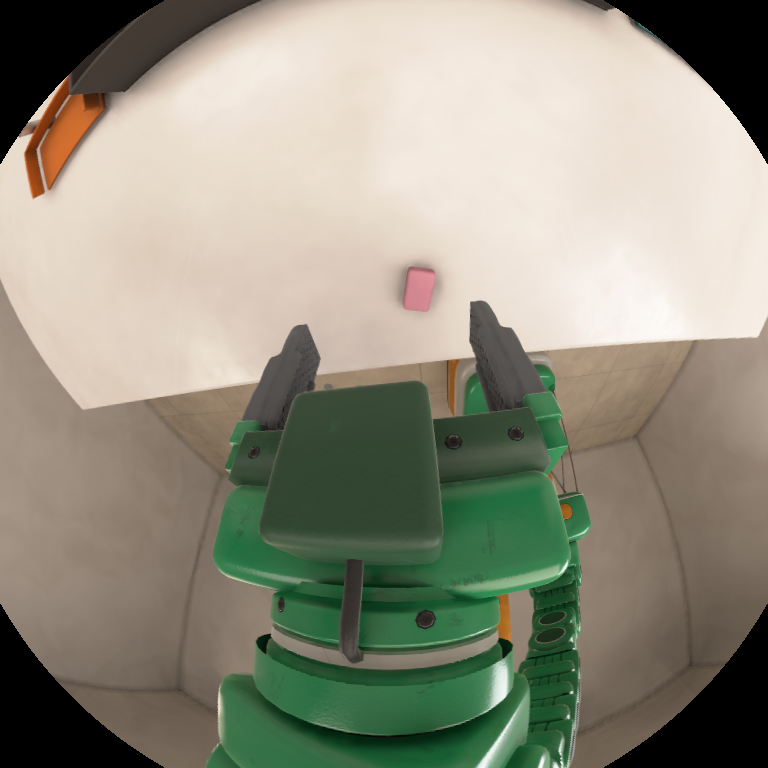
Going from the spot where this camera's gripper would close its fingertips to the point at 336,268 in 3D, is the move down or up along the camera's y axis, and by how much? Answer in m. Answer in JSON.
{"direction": "up", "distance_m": 0.057}

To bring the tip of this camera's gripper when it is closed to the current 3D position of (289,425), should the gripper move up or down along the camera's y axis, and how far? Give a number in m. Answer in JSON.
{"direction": "down", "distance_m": 0.040}

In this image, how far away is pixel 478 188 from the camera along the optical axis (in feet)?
0.459

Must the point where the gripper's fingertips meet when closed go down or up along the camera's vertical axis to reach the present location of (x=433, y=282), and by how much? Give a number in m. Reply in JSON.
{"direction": "up", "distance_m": 0.043}

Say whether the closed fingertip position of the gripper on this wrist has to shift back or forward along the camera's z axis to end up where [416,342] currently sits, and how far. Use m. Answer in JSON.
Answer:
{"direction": "forward", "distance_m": 0.082}

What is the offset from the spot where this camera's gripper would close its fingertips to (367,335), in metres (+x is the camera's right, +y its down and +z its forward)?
(-0.018, -0.011, 0.078)

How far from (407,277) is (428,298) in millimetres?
23

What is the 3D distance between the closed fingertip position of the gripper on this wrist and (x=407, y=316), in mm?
70

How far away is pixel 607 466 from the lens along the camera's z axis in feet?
5.422

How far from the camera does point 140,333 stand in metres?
0.224

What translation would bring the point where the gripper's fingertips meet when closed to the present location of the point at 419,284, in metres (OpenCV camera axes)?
(0.023, -0.041, 0.030)

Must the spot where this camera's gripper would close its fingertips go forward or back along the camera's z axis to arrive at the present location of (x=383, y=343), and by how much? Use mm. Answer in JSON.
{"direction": "forward", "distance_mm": 84}

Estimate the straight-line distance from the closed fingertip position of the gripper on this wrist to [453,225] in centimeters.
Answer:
9.3

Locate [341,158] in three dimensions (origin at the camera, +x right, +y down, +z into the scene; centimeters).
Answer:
(-2.8, -14.8, 12.9)

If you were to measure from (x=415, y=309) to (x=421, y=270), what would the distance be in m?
0.032

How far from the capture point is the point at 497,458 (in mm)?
62

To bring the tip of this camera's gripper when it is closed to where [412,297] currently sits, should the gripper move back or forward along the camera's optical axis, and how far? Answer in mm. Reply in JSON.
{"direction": "forward", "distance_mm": 38}

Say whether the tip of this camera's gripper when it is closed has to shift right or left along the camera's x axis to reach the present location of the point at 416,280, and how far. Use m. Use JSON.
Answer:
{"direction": "right", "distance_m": 0.020}

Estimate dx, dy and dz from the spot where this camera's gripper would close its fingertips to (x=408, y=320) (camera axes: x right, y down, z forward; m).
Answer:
(0.017, -0.022, 0.066)

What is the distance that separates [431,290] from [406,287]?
19 mm
